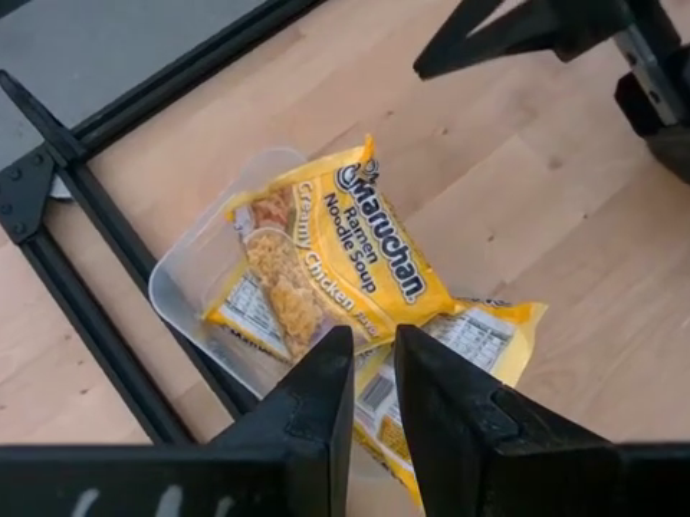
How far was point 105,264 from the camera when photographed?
0.371 metres

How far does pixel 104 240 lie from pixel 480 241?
0.301 metres

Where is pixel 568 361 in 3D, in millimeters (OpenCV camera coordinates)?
(177, 82, 370)

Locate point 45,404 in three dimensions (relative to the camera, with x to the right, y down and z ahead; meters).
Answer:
(-0.230, 0.112, 0.349)

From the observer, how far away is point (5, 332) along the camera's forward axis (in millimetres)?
359

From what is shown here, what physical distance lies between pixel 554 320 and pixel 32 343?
0.415 m

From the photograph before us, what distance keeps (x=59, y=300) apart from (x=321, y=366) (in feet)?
1.123

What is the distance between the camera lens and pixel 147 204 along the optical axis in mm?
385

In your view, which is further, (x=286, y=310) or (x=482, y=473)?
(x=286, y=310)

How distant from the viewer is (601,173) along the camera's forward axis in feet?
1.323

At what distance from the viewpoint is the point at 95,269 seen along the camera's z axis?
37.0cm

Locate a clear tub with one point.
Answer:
(183, 280)

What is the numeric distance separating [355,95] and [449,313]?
22.3cm

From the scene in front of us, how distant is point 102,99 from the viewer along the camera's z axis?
4.271 feet

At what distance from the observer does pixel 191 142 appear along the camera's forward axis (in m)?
0.397

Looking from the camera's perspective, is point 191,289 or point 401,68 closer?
point 191,289

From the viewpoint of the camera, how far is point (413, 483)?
238mm
